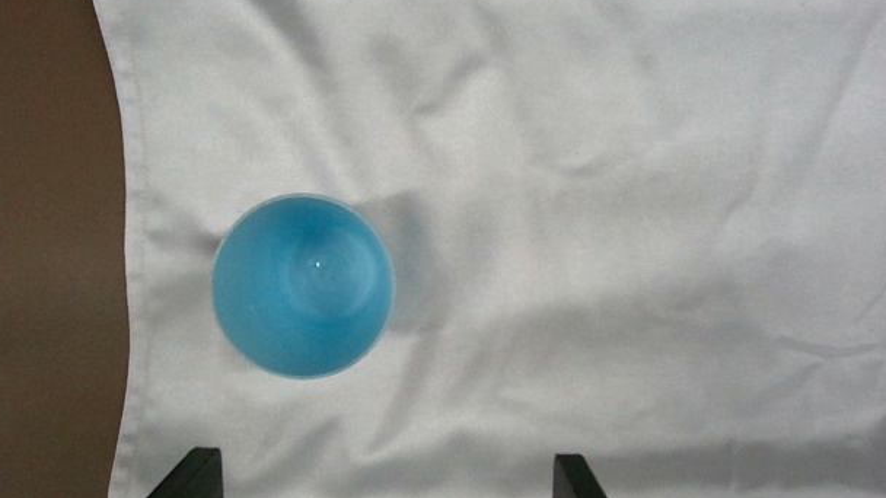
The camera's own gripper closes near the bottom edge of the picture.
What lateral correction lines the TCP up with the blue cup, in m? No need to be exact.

It's 0.06 m to the left.

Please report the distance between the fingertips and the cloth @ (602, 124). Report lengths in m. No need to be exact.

Estimated at 0.23 m.

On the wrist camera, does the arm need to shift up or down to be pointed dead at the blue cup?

Camera frame says up.

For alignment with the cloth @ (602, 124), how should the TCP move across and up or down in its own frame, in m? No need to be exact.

Move 0.11 m to the right and 0.13 m up.

